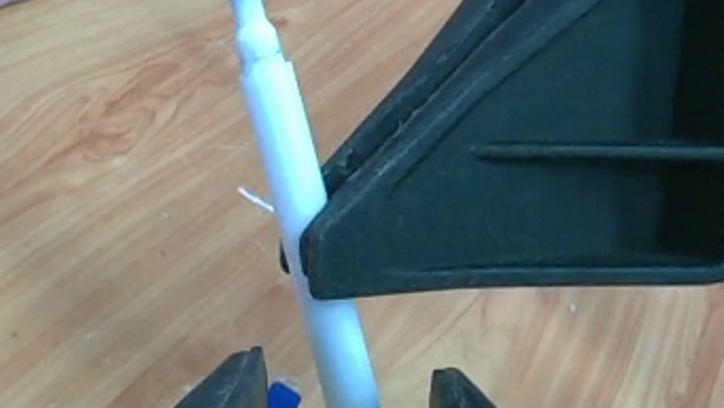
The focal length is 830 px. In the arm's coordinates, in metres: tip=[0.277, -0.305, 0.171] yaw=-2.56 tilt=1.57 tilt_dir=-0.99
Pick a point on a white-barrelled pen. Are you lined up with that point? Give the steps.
White-barrelled pen: at (277, 107)
Where the gripper would land if lowered straight down: (344, 376)
Error right in the picture ≈ -0.026 m
Error up in the picture ≈ 0.022 m
Picture right, in the arm's axes = (cos(yaw), sin(yaw)) = (cos(-2.56), sin(-2.56)) = (-0.836, -0.549)
Picture up, in the arm's axes = (-sin(yaw), cos(yaw)) = (0.549, -0.836)
Move = error right * picture right + error up * picture up = -0.026 * (-0.836, -0.549) + 0.022 * (0.549, -0.836) = (0.034, -0.004) m
Goal = tip + move = (0.277, -0.305) + (0.034, -0.004) = (0.311, -0.309) m
Length of the move = sqrt(0.034^2 + (-0.004)^2) = 0.034 m
Lined up (within 0.02 m)? 0.034 >= 0.02, so no
